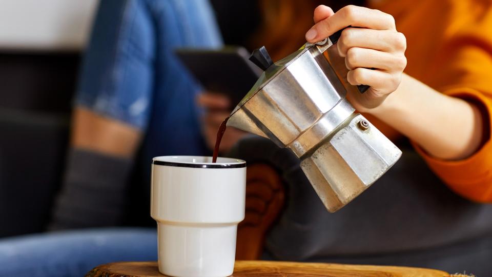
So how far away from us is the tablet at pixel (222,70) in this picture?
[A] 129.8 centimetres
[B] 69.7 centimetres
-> [A]
